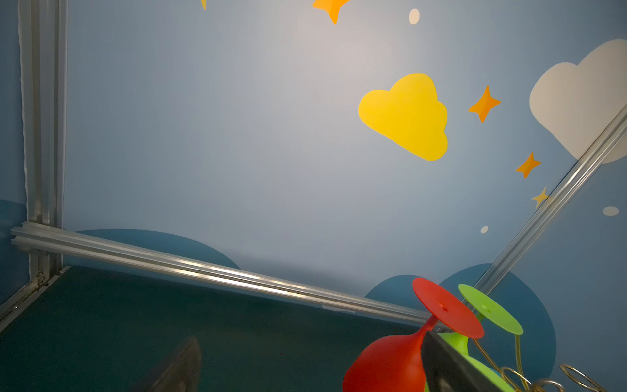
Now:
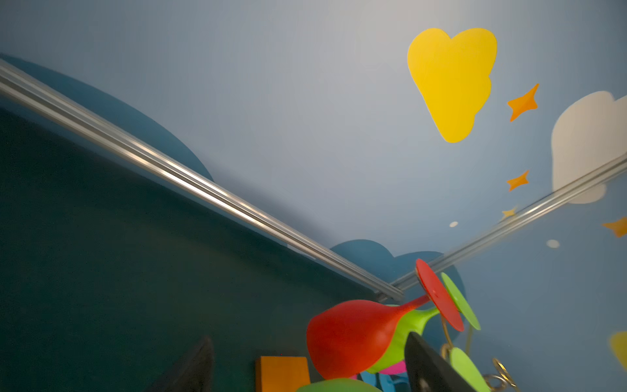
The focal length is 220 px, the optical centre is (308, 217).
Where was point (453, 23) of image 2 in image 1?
[385, 81]
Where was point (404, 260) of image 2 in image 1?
[450, 284]
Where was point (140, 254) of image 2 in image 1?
hidden
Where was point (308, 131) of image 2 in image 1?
[304, 200]
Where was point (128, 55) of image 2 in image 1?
[162, 200]
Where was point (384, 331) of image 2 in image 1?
[412, 362]
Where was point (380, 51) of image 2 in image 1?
[337, 122]
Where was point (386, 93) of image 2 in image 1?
[356, 147]
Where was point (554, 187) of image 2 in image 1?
[576, 155]
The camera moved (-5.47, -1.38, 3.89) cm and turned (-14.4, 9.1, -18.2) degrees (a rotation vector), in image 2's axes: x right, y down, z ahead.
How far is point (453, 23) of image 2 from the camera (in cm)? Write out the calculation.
Same point in image 1: (385, 81)
Lens distortion: small, but non-square pixels can throw off triangulation
Estimated depth ≈ 34.9 cm
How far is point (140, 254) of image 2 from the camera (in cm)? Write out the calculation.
Same point in image 1: hidden, so can't triangulate
Estimated depth ≈ 36.3 cm
